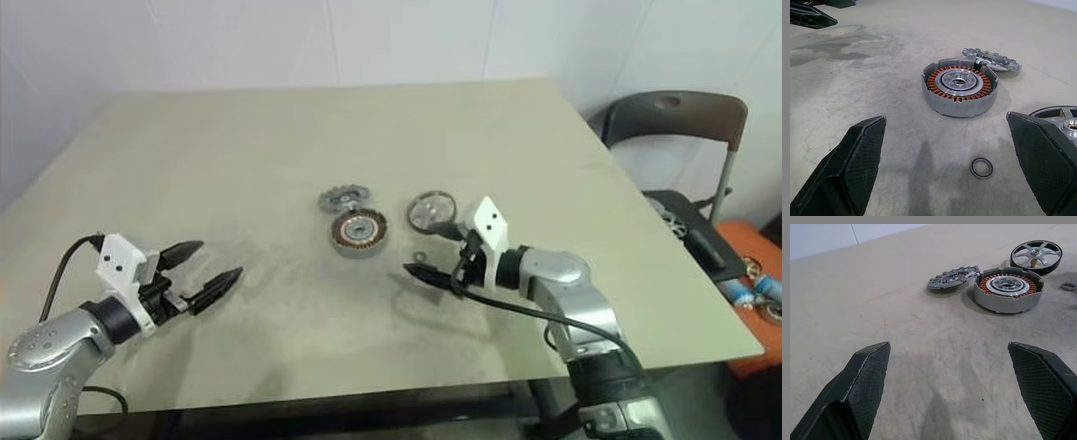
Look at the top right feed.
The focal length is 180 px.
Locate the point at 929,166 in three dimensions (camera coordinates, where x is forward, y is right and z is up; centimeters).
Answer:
(16.2, -0.1, -5.4)

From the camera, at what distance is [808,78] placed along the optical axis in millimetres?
282

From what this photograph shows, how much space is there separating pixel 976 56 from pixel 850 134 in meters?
0.251

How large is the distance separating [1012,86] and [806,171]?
0.264m

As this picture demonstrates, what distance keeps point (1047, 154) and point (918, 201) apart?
108 mm

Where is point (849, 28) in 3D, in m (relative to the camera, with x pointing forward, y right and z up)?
(0.439, -0.205, 0.201)

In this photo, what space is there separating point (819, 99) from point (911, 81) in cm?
13.0

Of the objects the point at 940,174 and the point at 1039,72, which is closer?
the point at 940,174

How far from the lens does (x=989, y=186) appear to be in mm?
146

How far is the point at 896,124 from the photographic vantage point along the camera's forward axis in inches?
8.00

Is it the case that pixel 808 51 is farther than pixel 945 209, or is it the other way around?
pixel 808 51

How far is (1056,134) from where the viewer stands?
2.70 inches

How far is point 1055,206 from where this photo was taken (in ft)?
0.205

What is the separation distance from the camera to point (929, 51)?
341 mm

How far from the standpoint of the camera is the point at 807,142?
7.41 inches

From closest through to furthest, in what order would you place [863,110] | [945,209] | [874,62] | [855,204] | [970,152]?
[855,204]
[945,209]
[970,152]
[863,110]
[874,62]

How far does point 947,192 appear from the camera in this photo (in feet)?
0.475

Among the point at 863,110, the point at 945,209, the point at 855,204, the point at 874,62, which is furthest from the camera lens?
the point at 874,62

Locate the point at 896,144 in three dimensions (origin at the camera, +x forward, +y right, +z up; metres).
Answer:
(0.182, -0.036, -0.037)

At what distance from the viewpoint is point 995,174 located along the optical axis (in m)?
0.154

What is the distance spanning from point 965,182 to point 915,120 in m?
0.089

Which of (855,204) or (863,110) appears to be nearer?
(855,204)

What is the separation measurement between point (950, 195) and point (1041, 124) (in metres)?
0.098
